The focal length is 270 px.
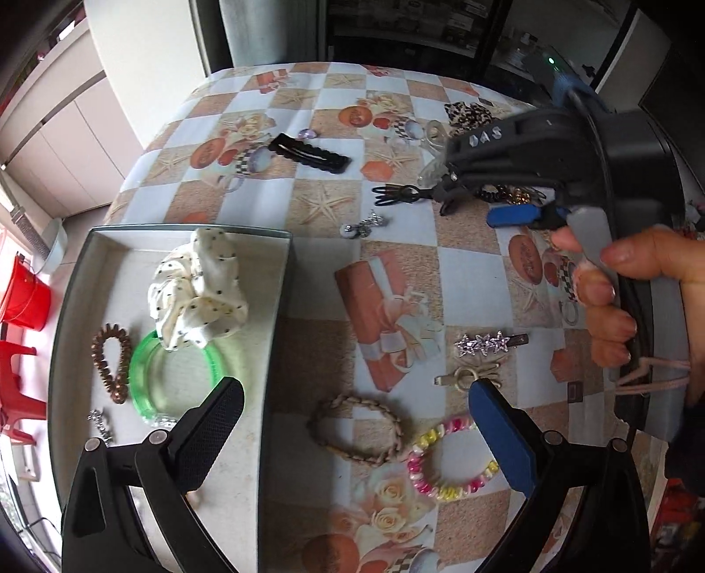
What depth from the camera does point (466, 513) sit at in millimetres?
145

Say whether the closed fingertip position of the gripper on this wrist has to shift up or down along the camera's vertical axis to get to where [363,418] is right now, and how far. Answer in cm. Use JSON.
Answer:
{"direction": "down", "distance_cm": 4.2}

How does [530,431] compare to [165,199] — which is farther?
[165,199]

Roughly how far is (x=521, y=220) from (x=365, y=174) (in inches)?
5.81

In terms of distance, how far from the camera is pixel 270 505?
141mm

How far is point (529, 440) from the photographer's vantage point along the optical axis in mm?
62

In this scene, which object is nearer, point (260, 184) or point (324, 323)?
point (324, 323)

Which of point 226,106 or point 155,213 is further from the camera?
point 226,106

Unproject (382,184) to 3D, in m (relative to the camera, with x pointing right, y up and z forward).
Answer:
(0.025, 0.108, 0.234)

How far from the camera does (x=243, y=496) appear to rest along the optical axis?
0.454 feet

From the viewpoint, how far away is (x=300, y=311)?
18.9cm

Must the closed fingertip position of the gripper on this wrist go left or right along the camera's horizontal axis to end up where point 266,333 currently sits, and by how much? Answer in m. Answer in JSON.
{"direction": "left", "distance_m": 0.061}

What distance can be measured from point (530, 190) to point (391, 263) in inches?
8.01

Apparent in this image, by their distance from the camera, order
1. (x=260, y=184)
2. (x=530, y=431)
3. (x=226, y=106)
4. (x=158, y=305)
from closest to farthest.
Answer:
(x=530, y=431), (x=158, y=305), (x=260, y=184), (x=226, y=106)

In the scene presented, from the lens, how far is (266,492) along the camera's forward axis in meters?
0.144

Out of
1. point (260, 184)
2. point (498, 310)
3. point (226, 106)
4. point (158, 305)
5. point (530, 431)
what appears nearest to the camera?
point (530, 431)

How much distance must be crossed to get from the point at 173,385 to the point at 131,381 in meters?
0.035

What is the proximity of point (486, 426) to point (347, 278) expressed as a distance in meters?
0.141

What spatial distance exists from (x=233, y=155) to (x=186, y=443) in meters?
0.275

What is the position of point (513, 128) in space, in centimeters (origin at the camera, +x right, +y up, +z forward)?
(7.8, 8.5, 9.7)

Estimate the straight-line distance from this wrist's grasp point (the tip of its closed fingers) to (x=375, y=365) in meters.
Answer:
0.052

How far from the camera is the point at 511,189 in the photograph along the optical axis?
247mm

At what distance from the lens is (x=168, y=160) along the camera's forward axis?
0.759 ft

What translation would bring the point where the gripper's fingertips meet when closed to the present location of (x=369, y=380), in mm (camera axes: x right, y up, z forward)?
(9, -17, 46)

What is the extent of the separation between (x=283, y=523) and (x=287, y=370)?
11.3 cm

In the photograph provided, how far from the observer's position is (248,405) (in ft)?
0.531

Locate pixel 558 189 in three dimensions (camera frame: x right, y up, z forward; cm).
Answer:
(12.0, 6.6, 11.8)
